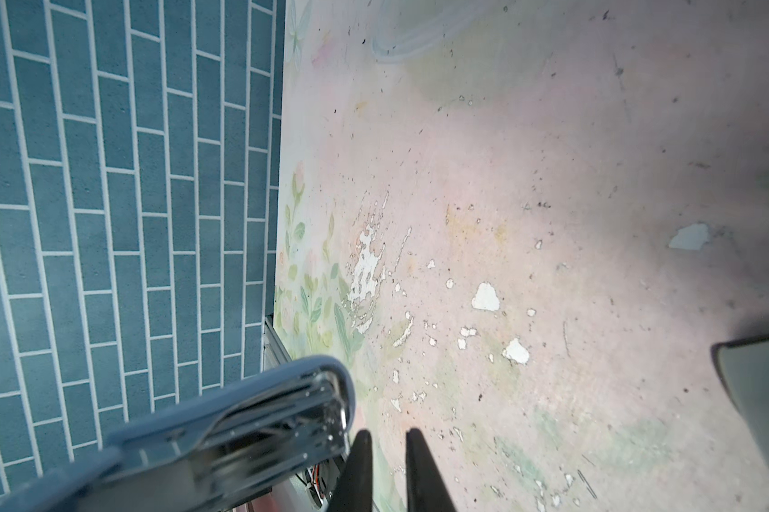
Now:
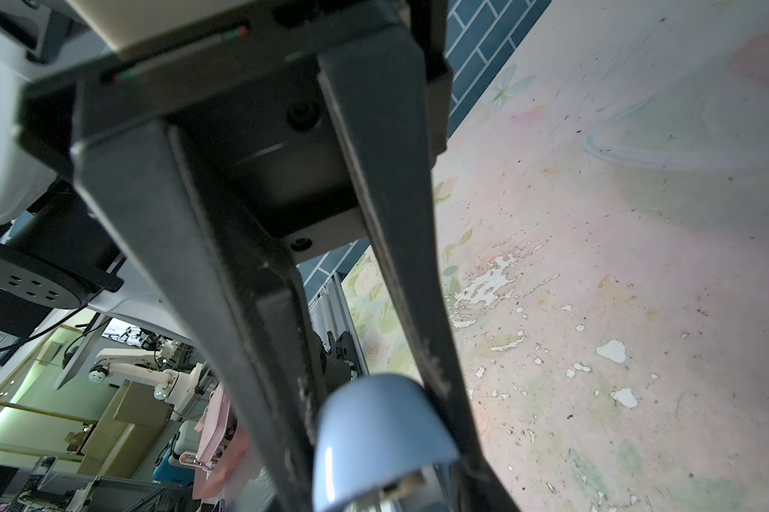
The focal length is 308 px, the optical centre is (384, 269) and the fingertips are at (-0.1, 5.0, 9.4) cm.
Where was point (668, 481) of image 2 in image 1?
[592, 443]
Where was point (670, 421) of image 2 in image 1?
[565, 363]
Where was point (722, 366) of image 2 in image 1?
[588, 267]
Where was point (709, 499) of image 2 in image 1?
[638, 452]
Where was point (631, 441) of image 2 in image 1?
[541, 406]
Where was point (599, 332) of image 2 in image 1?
[466, 280]
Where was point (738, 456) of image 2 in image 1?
[645, 382]
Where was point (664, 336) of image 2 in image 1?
[521, 255]
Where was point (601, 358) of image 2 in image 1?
[479, 312]
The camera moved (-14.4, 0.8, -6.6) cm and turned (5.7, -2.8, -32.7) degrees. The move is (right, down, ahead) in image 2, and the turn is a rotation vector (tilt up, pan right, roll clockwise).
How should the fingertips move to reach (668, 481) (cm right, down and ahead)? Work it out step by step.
In image 1: (592, 443)
Lens distortion: small
With the camera's turn undone = (592, 443) rotated by (-5.7, 2.8, 32.7) degrees = (480, 592)
Shift in x = 480 - 668 = -188 px
Pixels from centre = 480 - 384 = 96 px
Depth = (focal length * move right - pixels from centre * move ahead) / shift = (308 * (-14.4) - 96 * (-6.6)) / (-188) = (-4435.2 - (-633.6)) / (-188) = -3801.6 / (-188) = 20.2 cm
Right of the camera: about 18.8 cm
Down from the camera: about 13.1 cm
Offset = (right, down, depth) - fingertips = (18.8, 13.1, 20.2) - (-0.1, 5.0, 9.4) = (18.9, 8.1, 10.8) cm
Between the fingers? no
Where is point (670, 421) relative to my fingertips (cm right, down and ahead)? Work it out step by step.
In image 1: (565, 363)
Lens distortion: small
With the camera's turn undone = (565, 363) rotated by (-5.7, 2.8, 32.7) degrees = (499, 495)
Shift in x = 499 - 670 = -171 px
Pixels from centre = 499 - 384 = 115 px
Depth = (focal length * move right - pixels from centre * move ahead) / shift = (308 * (-14.4) - 115 * (-6.6)) / (-171) = (-4435.2 - (-759)) / (-171) = -3676.2 / (-171) = 21.5 cm
Right of the camera: about 20.1 cm
Down from the camera: about 9.9 cm
Offset = (right, down, depth) - fingertips = (20.1, 9.9, 21.5) - (-0.1, 5.0, 9.4) = (20.2, 4.9, 12.1) cm
Between the fingers? no
